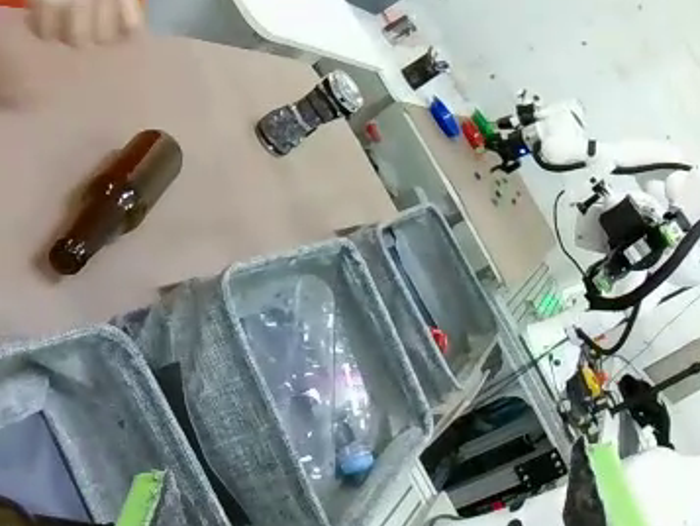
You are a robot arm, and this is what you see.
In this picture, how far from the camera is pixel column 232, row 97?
0.89 m
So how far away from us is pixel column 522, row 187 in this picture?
2.82 m
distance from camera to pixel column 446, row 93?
2.48 m
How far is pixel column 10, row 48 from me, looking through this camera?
0.57 m
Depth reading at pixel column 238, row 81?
0.93 m
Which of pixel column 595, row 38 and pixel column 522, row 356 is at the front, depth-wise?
Pixel column 522, row 356
